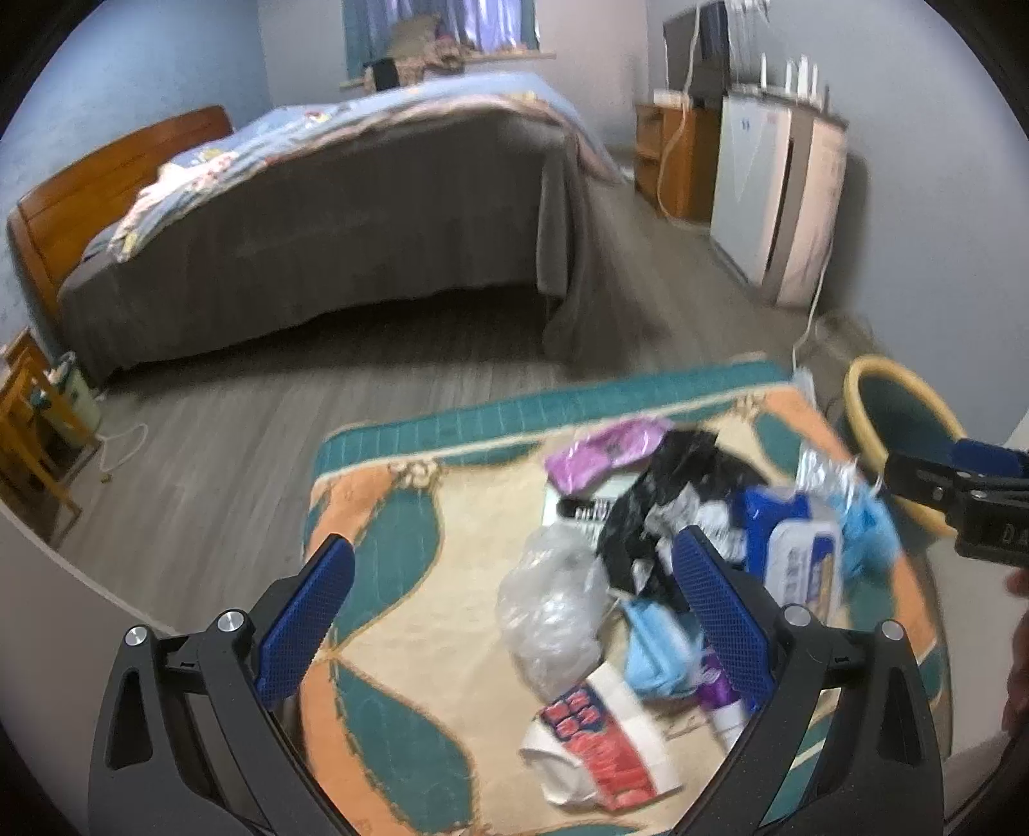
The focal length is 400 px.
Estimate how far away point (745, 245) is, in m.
0.90
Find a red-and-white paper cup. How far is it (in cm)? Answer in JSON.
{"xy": [598, 752], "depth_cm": 16.4}
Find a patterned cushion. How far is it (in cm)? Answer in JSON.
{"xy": [391, 533], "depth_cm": 29.4}
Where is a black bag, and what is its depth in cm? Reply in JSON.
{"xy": [669, 494], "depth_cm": 23.3}
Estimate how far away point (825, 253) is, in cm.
76.3
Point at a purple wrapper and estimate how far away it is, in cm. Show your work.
Location: (604, 444)
Edge pixels: (601, 431), (619, 467)
Span in pixels = sqrt((619 - 601)**2 + (467 - 431)**2) = 40 px
Physical span ~ 3.2 cm
Depth = focal length * physical span / span in pixels = 400 * 3.2 / 40 = 32.0 cm
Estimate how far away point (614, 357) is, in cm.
77.9
